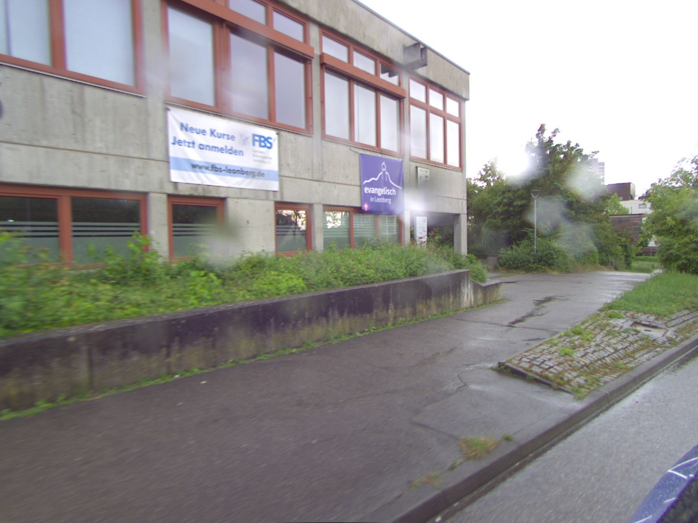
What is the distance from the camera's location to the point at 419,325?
768 centimetres

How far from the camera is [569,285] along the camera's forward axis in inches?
584

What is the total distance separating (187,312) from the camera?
471 cm

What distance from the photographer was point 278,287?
20.3ft

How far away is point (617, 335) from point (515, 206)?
21705 mm

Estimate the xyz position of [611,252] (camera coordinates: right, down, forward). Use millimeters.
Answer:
(23392, -767, 39538)

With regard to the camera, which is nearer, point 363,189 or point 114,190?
point 114,190

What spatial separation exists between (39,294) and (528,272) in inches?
795

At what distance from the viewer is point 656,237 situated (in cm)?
1817

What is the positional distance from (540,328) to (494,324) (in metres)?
0.79

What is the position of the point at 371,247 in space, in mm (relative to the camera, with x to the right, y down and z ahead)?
(471, -287, 9272)

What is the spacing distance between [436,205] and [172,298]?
1043cm

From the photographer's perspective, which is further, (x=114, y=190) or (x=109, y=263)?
(x=114, y=190)

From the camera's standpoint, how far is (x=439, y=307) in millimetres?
9102

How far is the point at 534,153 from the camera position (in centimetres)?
2580

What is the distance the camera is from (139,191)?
6806 millimetres

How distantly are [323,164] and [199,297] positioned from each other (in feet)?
17.8

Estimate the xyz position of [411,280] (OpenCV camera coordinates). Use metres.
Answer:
(1.16, 0.33, 8.19)

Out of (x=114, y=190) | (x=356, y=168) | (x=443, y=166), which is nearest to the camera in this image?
(x=114, y=190)

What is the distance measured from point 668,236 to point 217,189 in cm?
1797

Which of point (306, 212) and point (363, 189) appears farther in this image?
point (363, 189)

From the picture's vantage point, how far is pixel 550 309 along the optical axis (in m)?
10.1

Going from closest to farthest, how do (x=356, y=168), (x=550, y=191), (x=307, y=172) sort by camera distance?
(x=307, y=172)
(x=356, y=168)
(x=550, y=191)
